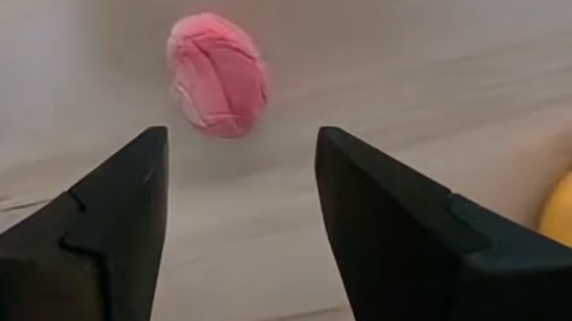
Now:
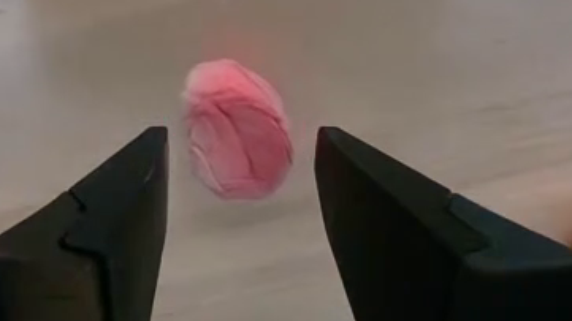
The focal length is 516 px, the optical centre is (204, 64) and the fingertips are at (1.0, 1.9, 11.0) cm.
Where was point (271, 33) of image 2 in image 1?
out of view
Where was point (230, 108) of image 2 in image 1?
[209, 47]
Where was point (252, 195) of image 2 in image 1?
[232, 131]
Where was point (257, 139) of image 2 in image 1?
[233, 76]
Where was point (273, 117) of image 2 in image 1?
[248, 56]
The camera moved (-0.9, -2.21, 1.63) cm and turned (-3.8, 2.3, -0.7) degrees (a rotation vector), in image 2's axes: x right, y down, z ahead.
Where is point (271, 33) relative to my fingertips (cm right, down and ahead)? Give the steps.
In image 1: out of view, so can't triangulate
Estimated depth ≈ 12.9 cm
Right of the camera = (x − centre x) × depth ÷ focal length = (271 − 204) × 12.9 ÷ 516 = 1.7 cm
Down from the camera = (y − centre y) × depth ÷ focal length = (33 − 64) × 12.9 ÷ 516 = -0.8 cm
Offset = (right, down, depth) − fingertips = (1.7, -0.8, 12.9) − (1.0, 1.9, 11.0) = (0.7, -2.7, 1.9) cm
Would the fingertips close on that exact spot? no
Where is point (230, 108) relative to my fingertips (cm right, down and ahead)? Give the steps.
In image 1: (209, 47)
Lens distortion: small
Corrected for the turn = (209, 47) rotated by (3.8, -2.3, 0.7) degrees = (189, 13)
Disparity in y = 13 − 108 = -95 px
Pixels from centre = 13 − 64 = -51 px
Depth = (focal length × move down − pixels from centre × move ahead) ÷ disparity = (516 × (-2.21) − (-51) × 1.63) ÷ (-95) = (-1140.36 − (-83.13)) ÷ (-95) = -1057.23 ÷ (-95) = 11.1 cm
Right of the camera = (x − centre x) × depth ÷ focal length = (230 − 204) × 11.1 ÷ 516 = 0.6 cm
Down from the camera = (y − centre y) × depth ÷ focal length = (108 − 64) × 11.1 ÷ 516 = 0.9 cm
Offset = (right, down, depth) − fingertips = (0.6, 0.9, 11.1) − (1.0, 1.9, 11.0) = (-0.4, -1.0, 0.1) cm
Would the fingertips close on that exact spot? maybe
